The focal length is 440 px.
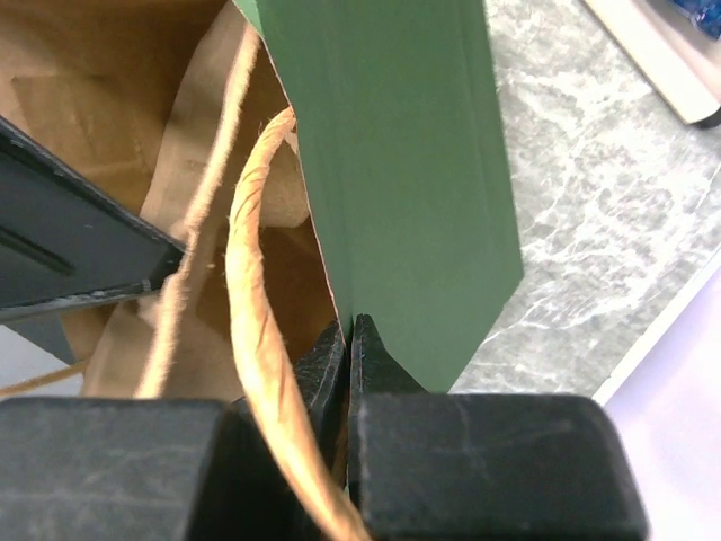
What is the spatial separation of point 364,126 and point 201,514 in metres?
0.14

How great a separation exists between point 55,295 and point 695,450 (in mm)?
492

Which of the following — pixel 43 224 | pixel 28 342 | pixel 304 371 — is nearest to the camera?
pixel 304 371

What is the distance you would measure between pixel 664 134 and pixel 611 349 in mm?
207

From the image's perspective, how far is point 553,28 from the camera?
38.4 cm

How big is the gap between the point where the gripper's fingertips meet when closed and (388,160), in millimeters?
66

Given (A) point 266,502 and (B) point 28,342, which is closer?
(A) point 266,502

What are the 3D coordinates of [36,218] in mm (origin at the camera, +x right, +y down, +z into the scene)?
(-93, -14, 123)

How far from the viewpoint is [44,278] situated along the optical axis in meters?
0.12

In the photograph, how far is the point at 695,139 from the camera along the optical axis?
1.322 ft

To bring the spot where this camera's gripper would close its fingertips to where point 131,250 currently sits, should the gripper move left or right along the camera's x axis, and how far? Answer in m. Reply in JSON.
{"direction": "left", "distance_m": 0.068}

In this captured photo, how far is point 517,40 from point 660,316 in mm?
294

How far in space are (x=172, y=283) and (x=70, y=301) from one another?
0.092 ft

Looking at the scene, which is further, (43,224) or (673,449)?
(673,449)

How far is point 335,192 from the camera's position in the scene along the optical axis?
0.457 ft

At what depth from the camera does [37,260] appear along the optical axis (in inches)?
4.83

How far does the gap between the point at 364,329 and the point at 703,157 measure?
437mm

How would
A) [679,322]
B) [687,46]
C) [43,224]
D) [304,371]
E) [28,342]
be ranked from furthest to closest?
[679,322] > [28,342] > [687,46] > [43,224] > [304,371]

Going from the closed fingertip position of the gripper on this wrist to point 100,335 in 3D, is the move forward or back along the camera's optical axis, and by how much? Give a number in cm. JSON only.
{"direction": "forward", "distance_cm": 3.4}

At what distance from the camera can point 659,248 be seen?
1.369 feet

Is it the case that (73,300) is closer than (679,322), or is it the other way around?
(73,300)

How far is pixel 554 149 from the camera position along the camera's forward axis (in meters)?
0.40

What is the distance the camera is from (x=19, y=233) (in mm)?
121

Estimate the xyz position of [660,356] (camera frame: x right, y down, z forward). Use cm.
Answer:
(29.2, 8.9, 43.8)

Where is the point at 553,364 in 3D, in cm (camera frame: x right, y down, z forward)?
(18.0, 9.4, 43.0)

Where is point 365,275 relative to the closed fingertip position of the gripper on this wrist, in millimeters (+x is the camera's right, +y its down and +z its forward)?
(4, -16, 7)

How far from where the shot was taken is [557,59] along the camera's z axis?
0.39m
